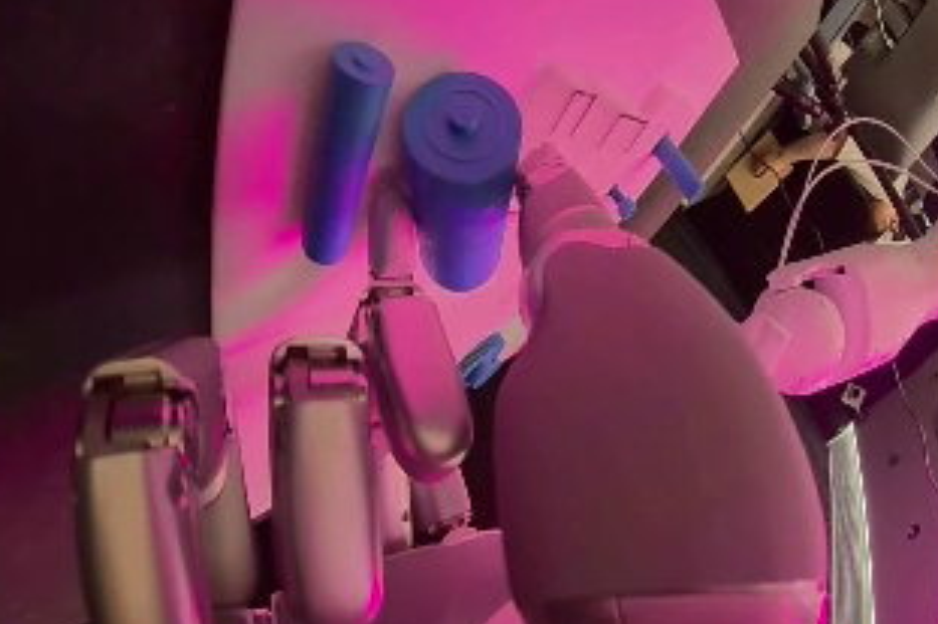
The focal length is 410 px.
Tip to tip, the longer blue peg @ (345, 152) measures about 2.0 inches.
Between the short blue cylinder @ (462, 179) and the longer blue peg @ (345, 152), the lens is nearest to the longer blue peg.
